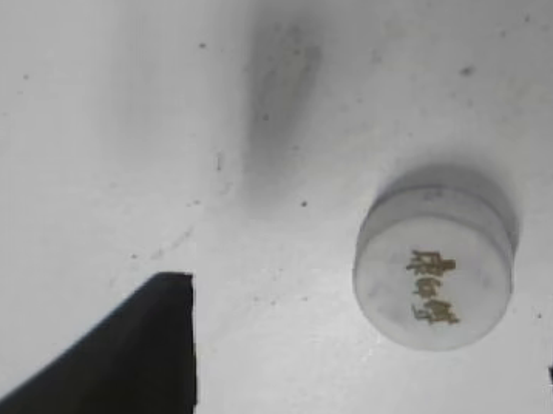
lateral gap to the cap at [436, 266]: 1 centimeter right
